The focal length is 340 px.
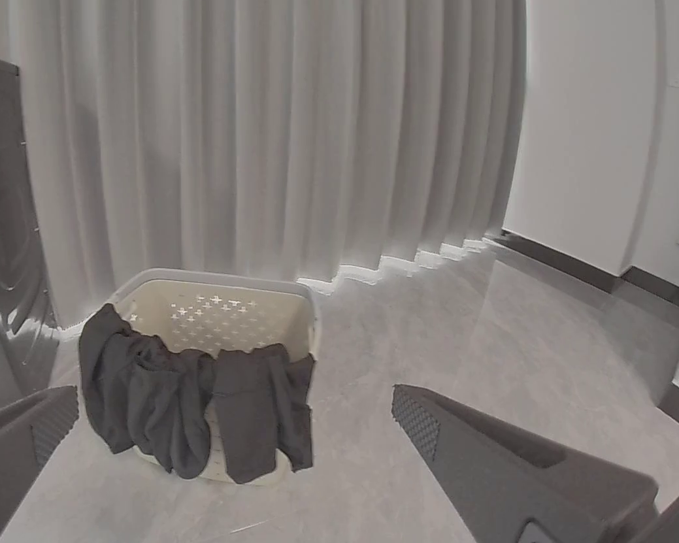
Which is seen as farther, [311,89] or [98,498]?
[311,89]

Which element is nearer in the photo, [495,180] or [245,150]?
[245,150]

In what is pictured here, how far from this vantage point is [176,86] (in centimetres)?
77.5

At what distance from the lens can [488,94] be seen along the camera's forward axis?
1.52 m

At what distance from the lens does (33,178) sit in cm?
62.9

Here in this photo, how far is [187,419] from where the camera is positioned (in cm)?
44.8

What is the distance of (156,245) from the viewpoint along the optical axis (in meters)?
1.00

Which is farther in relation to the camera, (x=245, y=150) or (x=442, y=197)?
(x=442, y=197)

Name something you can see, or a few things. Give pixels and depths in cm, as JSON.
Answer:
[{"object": "basket", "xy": [221, 281], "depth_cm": 68.1}, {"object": "clothes", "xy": [183, 397], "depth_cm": 44.1}]

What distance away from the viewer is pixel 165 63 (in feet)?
2.44

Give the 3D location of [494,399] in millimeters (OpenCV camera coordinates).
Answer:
(439, 355, 939)

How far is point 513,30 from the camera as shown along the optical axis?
1.52 metres

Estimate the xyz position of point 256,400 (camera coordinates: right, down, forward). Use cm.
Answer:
(-10.2, 17.5, 43.8)

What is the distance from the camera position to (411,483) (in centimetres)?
69.2

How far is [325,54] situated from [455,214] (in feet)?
3.41

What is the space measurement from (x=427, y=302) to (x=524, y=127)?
1198 millimetres

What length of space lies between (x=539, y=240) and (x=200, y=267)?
178.2 cm

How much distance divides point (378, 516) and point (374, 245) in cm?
104.0
